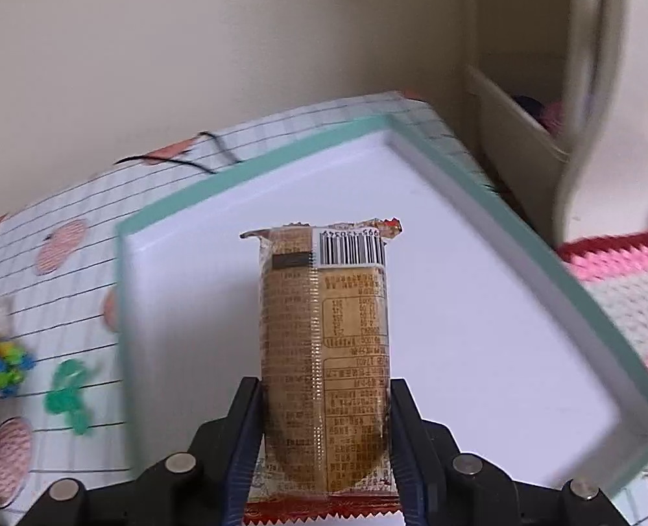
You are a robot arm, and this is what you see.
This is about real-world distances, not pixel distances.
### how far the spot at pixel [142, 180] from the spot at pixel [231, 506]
36.6 cm

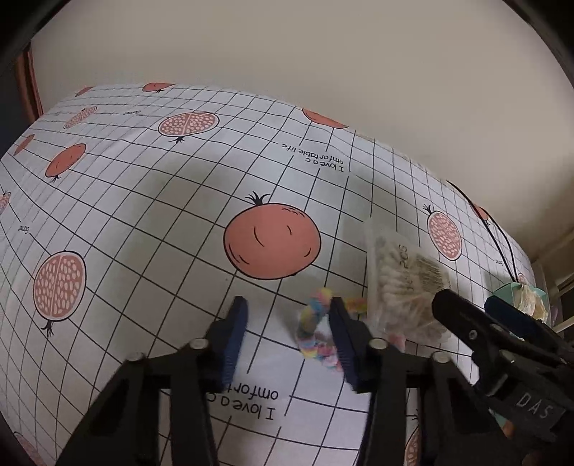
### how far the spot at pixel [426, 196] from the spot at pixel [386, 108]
14.5 cm

